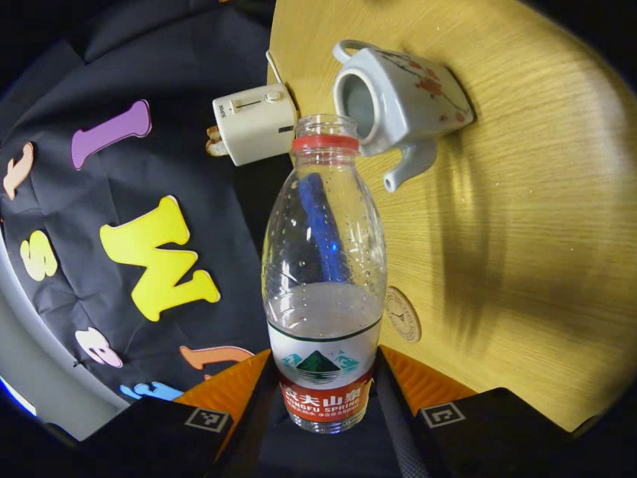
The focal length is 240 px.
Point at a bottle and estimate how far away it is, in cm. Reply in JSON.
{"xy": [323, 262], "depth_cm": 9.0}
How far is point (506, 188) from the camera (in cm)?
12.5
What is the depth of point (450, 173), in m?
0.17
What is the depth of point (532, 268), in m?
0.12
